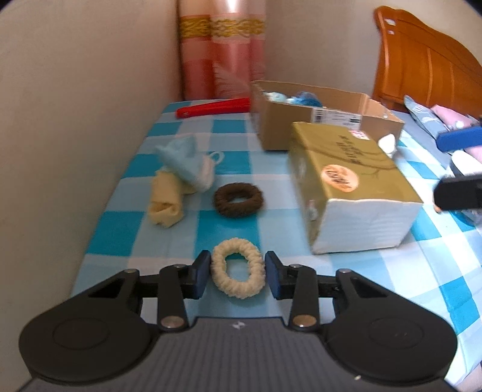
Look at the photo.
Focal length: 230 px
depth check: moving the cream scrunchie at column 233, row 287 to the dark brown scrunchie at column 226, row 194, does it go closer to the camera or farther from it?
Answer: farther
what sideways direction should the pale yellow cloth at column 168, row 191 move in to be centred in the image horizontally?
Answer: right
In the picture, does the path from the dark brown scrunchie at column 226, row 194 to the cream scrunchie at column 233, row 287 go down or up?
Answer: down
Considering the gripper fingers open to 0.1 meters, is the dark brown scrunchie at column 226, row 194 narrow enough to fit between them? Answer yes or no.
Answer: Yes
Along the camera's axes, how far is it from the cream scrunchie at column 233, row 287 to the light blue face mask at column 181, row 157 in each of left/right, up/down and forward/back? Measure in m.
Answer: left by 0.045; up by 0.094; forward by 0.045
Vertical direction only, in the image: which way is the cream scrunchie at column 233, row 287 from the pale yellow cloth at column 168, row 191, up or down?
Answer: down
